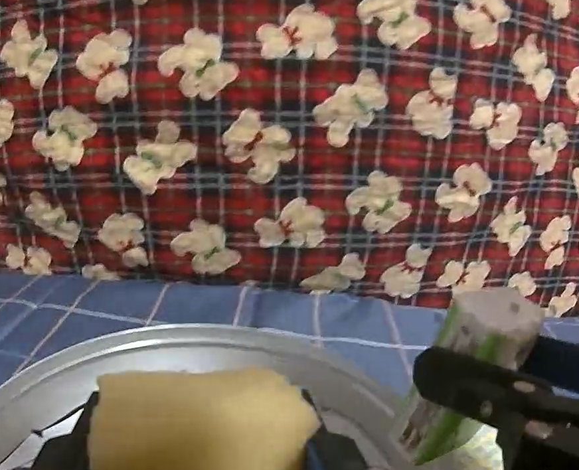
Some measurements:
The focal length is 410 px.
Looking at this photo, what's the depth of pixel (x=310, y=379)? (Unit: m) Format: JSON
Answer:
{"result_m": 0.268}
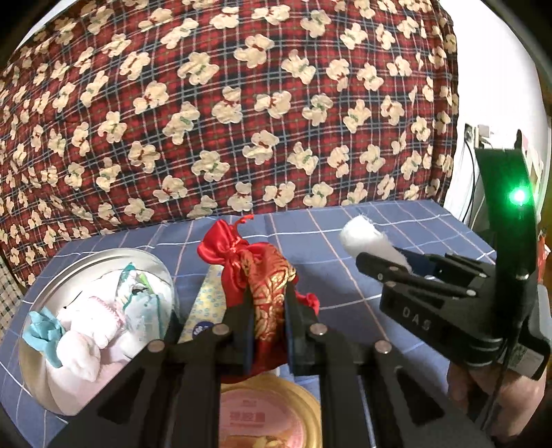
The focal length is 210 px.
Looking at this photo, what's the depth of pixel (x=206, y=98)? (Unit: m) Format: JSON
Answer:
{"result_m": 0.319}
